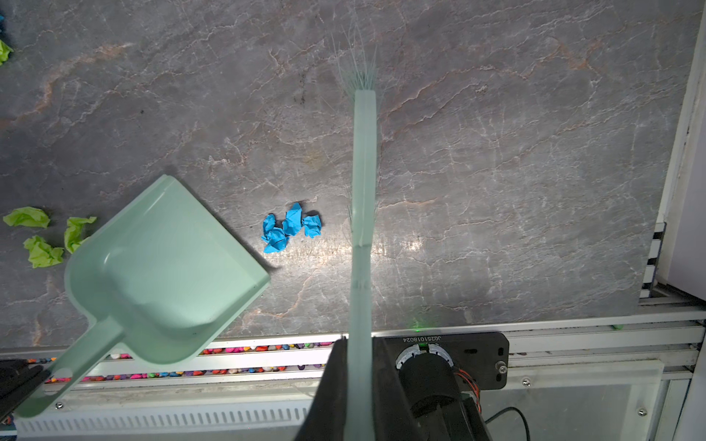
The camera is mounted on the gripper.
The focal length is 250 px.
[request] What's the range from the camera to pixel x=442, y=348? Reply in plain English.
[reply] The depth is 0.293 m.
[request] Give me the range from the camera to pixel x=409, y=33. Reply in plain English.
[reply] I'd say 0.219 m.
[request] Along the viewing direction, how far away is pixel x=167, y=425? Reply in plain English.
[reply] Roughly 0.335 m from the viewpoint.
[request] Camera-to-pixel x=515, y=211 range? Reply in plain English.
[reply] I'd estimate 0.254 m.
[request] Using depth, how far is pixel x=442, y=348 from pixel x=167, y=425? Reply in plain English.
[reply] Best guess: 0.381 m.
[request] Is pixel x=324, y=52 nearer to the camera than pixel x=204, y=207, or the other way round? Reply in plain English.
[reply] Pixel x=324, y=52 is the nearer one.
